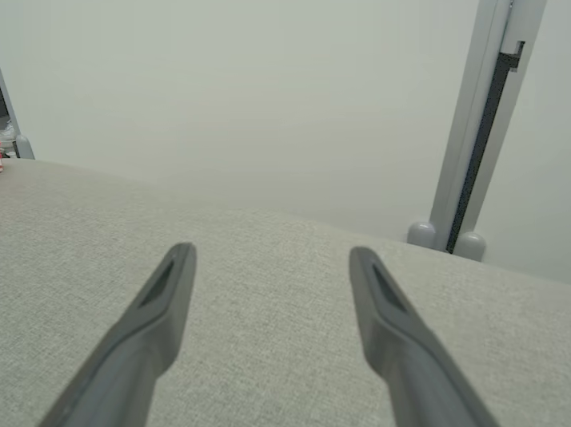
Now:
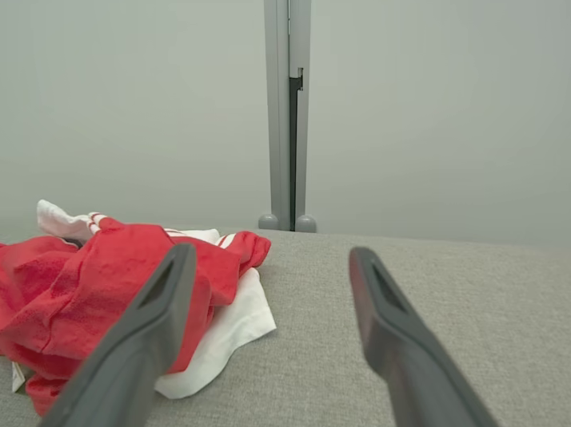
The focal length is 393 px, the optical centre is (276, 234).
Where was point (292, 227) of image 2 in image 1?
[450, 243]
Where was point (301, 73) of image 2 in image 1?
[521, 48]
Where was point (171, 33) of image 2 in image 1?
out of view
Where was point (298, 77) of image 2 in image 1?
[514, 53]
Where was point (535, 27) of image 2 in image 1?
out of view
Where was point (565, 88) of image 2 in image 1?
out of view
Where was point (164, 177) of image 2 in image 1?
[307, 159]
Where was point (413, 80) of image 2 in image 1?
out of view
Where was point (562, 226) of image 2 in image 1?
out of view
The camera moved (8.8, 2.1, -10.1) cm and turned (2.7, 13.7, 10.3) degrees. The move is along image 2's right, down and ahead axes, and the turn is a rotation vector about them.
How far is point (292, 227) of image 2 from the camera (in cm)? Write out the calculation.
Match in image 1: (450, 243)
Lens distortion: small
With the camera's turn undone = (450, 243) rotated by (-2.7, -13.7, -10.3) degrees = (348, 239)
Parallax in x = 348 − 292 = 56 px
Pixels from centre = 348 − 276 = 72 px
Depth = (focal length × move right − pixels from centre × move ahead) ÷ parallax = (393 × 8.8 − 72 × (-10.1)) ÷ 56 = (3458.4 − (-727.2)) ÷ 56 = 4185.6 ÷ 56 = 74.7 cm
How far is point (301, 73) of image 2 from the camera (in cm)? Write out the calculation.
Match in image 1: (521, 48)
Lens distortion: small
With the camera's turn undone = (521, 48) rotated by (-2.7, -13.7, -10.3) degrees = (373, 59)
Parallax in x = 373 − 301 = 72 px
Pixels from centre = 373 − 276 = 97 px
Depth = (focal length × move right − pixels from centre × move ahead) ÷ parallax = (393 × 8.8 − 97 × (-10.1)) ÷ 72 = (3458.4 − (-979.7)) ÷ 72 = 4438.1 ÷ 72 = 61.6 cm
